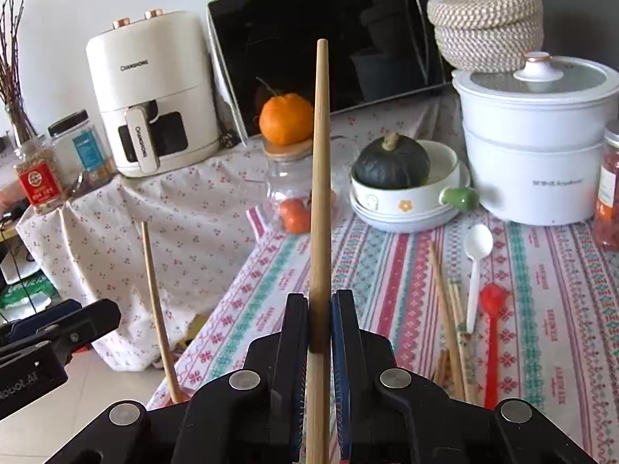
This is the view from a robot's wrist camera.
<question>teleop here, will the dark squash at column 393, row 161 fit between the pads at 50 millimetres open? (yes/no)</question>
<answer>No</answer>
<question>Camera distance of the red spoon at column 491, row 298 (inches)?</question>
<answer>About 14.6 inches.</answer>
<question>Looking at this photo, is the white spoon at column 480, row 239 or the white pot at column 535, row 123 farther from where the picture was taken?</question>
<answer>The white spoon, it's more distant.</answer>
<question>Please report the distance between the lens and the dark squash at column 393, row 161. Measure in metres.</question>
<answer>The camera is 0.498 metres from the dark squash at column 393, row 161.</answer>
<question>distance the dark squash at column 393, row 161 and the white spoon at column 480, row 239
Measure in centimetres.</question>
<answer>That's roughly 15.1 centimetres.</answer>
